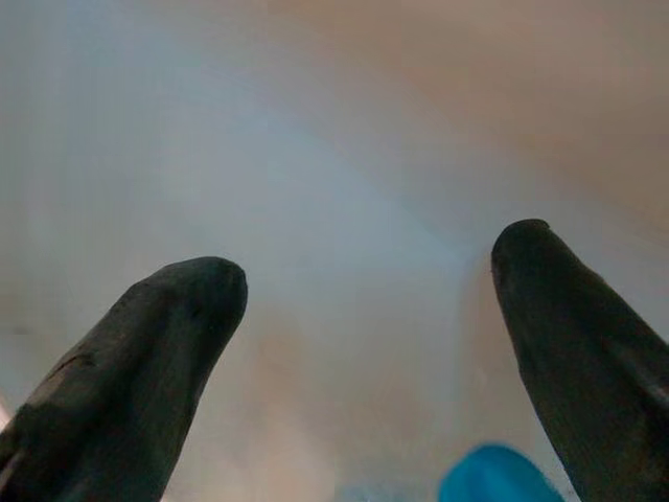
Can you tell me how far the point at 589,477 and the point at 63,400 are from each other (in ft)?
0.26

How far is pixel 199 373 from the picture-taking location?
7.9 centimetres

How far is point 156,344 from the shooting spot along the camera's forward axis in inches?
2.55

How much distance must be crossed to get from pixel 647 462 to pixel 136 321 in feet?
0.24

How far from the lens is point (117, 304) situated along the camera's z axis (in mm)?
71

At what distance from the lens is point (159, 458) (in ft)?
0.22

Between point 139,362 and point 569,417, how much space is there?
0.07m

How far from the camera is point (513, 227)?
0.306 feet

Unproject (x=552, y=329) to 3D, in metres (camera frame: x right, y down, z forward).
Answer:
(0.038, 0.015, 0.073)

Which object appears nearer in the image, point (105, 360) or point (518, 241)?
point (105, 360)

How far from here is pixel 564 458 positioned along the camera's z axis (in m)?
0.07

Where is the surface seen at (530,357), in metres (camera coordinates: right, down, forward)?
(0.038, 0.021, 0.080)

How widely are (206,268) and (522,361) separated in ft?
0.22

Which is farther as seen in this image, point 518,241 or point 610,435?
point 518,241

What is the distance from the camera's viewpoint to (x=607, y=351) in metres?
0.06

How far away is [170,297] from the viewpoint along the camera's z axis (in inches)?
2.85

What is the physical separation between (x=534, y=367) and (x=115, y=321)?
0.07m

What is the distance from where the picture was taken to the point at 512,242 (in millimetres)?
91

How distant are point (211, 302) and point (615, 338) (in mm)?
70

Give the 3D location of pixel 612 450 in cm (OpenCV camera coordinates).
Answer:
(4.0, 2.9, 6.0)
